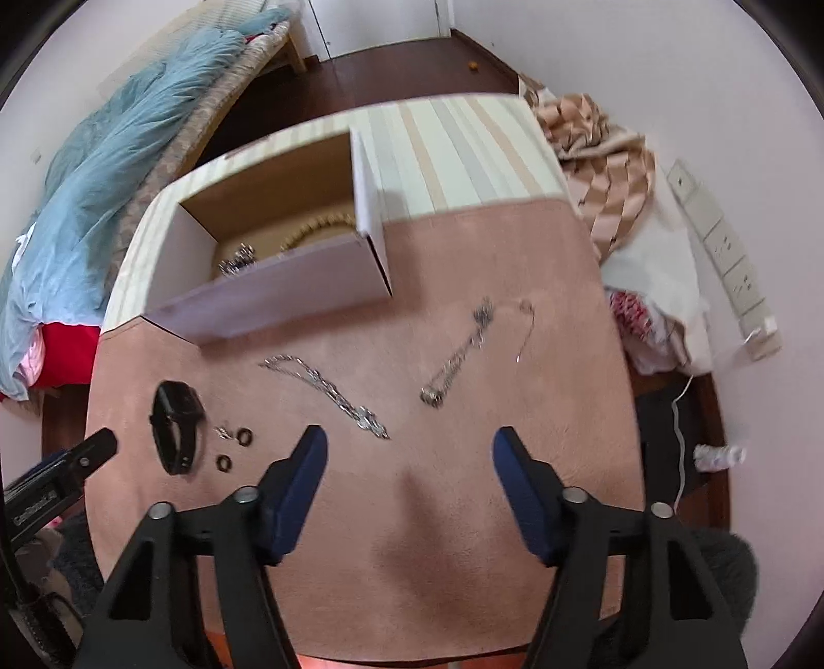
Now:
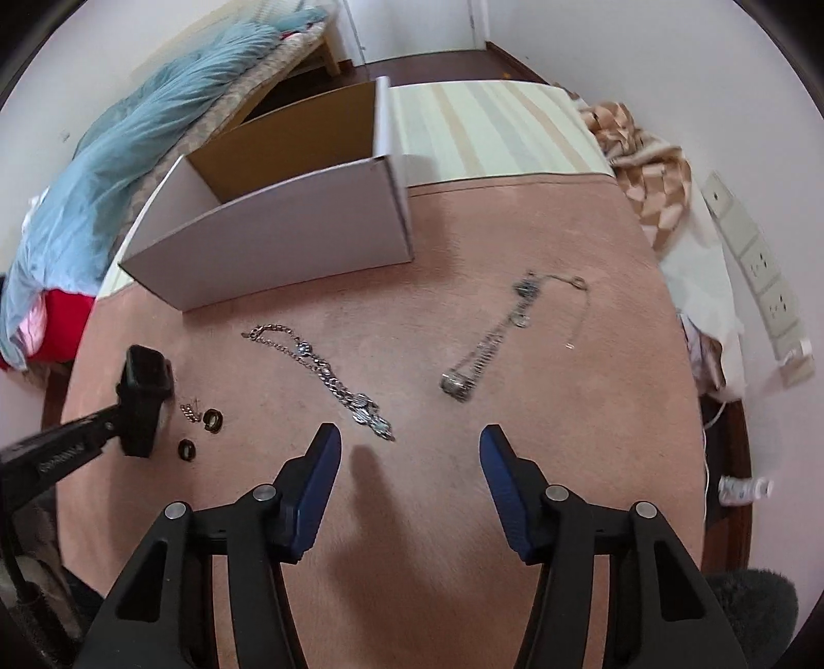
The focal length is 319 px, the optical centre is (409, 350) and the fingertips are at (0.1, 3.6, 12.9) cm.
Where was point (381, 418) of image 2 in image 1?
[379, 424]
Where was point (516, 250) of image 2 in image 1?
[475, 280]
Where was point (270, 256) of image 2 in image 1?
[276, 304]
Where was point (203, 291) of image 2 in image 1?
[218, 331]
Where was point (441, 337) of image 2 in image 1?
[417, 358]
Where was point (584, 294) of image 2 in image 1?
[531, 315]
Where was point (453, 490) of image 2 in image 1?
[436, 474]
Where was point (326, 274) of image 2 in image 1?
[322, 311]
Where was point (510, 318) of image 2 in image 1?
[470, 339]
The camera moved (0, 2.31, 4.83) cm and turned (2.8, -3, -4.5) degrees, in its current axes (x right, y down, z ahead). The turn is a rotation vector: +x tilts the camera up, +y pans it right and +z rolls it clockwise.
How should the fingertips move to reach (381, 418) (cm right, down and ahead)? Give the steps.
Same point in image 1: (379, 424)
Lens distortion: too large to triangulate
Estimated depth: about 14.2 cm
Right of the camera = (x - centre x) * depth / focal length = (381 - 409) * 14.2 / 319 = -1.2 cm
Down from the camera = (y - centre y) * depth / focal length = (418 - 350) * 14.2 / 319 = 3.0 cm
From the fingertips = (right, down, depth) - fingertips = (-1.2, 3.0, 14.2) - (0.1, 3.6, 12.9) = (-1.3, -0.6, 1.3) cm
Between the fingers? maybe
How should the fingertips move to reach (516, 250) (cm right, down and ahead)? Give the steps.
Same point in image 1: (475, 280)
Lens distortion: too large to triangulate
Estimated depth: about 16.6 cm
Right of the camera: about 6.0 cm
Down from the camera: about -5.6 cm
From the fingertips = (right, down, depth) - fingertips = (6.0, -5.6, 16.6) - (0.1, 3.6, 12.9) = (5.9, -9.2, 3.7) cm
Between the fingers? no
